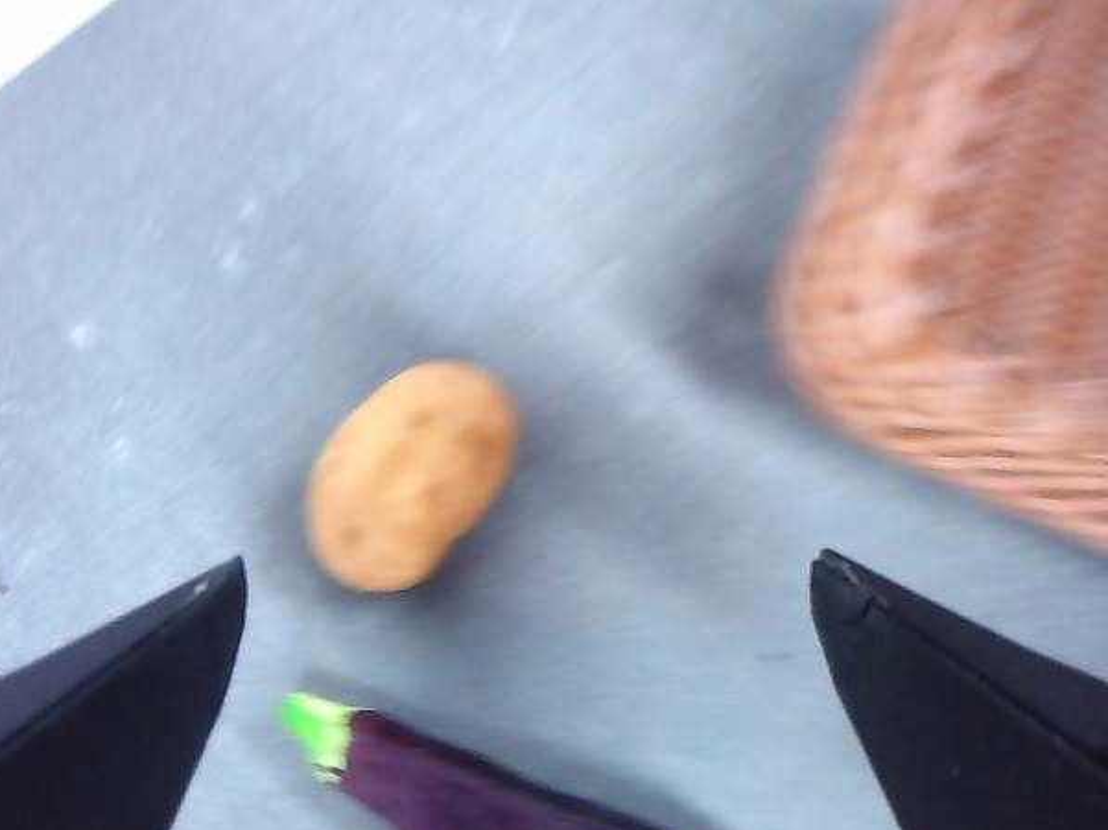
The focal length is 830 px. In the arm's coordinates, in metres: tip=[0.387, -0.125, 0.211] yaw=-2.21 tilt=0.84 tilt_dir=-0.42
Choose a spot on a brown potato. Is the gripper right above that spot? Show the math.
Brown potato: at (413, 467)
Going straight down, the gripper lands at: (659, 718)
Offset right in the image: about -0.075 m
Offset up in the image: about 0.080 m
Image right, in the arm's axes = (cos(yaw), sin(yaw)) = (cos(-2.21), sin(-2.21)) = (-0.597, -0.803)
Image up, in the arm's axes = (-sin(yaw), cos(yaw)) = (0.803, -0.597)
Move = offset right * image right + offset up * image up = -0.075 * (-0.597, -0.803) + 0.080 * (0.803, -0.597) = (0.109, 0.012) m
Goal = tip + move = (0.387, -0.125) + (0.109, 0.012) = (0.496, -0.113) m
Length of the move = sqrt(0.109^2 + 0.012^2) = 0.110 m
Lined up (within 0.02 m)? 0.110 >= 0.02, so no
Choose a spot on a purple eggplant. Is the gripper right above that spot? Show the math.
Purple eggplant: at (454, 803)
Going straight down, the gripper lands at: (659, 718)
Offset right in the image: about -0.064 m
Offset up in the image: about -0.026 m
Image right, in the arm's axes = (cos(yaw), sin(yaw)) = (cos(-2.21), sin(-2.21)) = (-0.597, -0.803)
Image up, in the arm's axes = (-sin(yaw), cos(yaw)) = (0.803, -0.597)
Move = offset right * image right + offset up * image up = -0.064 * (-0.597, -0.803) + (-0.026) * (0.803, -0.597) = (0.017, 0.067) m
Goal = tip + move = (0.387, -0.125) + (0.017, 0.067) = (0.404, -0.058) m
Length of the move = sqrt(0.017^2 + 0.067^2) = 0.069 m
Lined up (within 0.02 m)? 0.069 >= 0.02, so no
